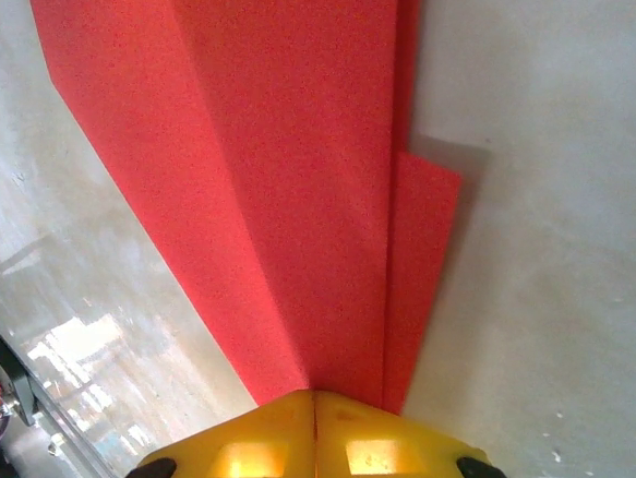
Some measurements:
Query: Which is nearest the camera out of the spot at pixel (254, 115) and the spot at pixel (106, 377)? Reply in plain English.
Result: The spot at pixel (254, 115) is nearer the lens.
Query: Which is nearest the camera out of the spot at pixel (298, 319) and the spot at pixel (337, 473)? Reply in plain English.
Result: The spot at pixel (337, 473) is nearer the lens.
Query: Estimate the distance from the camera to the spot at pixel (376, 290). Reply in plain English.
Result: The camera is 6.8 centimetres from the spot at pixel (376, 290).
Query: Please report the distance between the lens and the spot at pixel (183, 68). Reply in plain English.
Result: Looks like 7.6 centimetres.
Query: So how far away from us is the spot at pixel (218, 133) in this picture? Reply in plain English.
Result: It's 7.7 centimetres away.
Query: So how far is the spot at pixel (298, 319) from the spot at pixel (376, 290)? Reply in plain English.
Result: approx 2.1 centimetres
